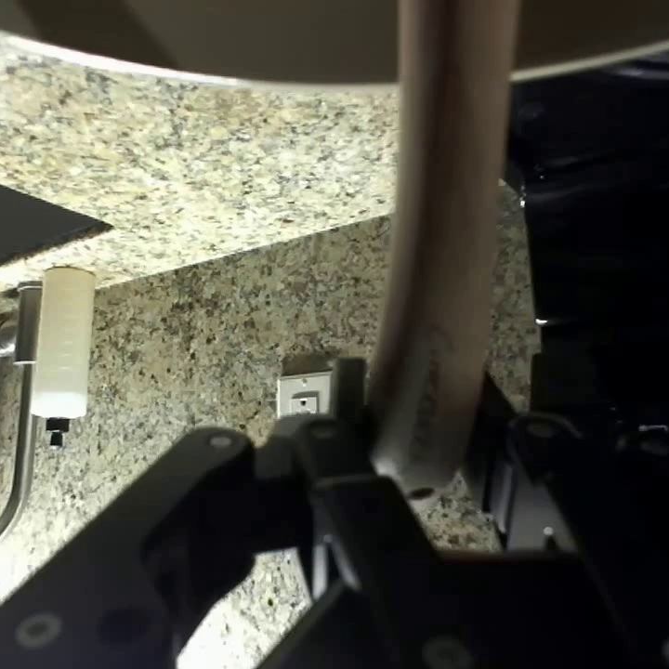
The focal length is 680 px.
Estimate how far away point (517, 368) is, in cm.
55.3
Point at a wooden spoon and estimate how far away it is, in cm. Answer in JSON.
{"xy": [452, 214], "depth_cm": 13.0}
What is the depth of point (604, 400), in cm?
40.4
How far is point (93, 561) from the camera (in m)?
0.09
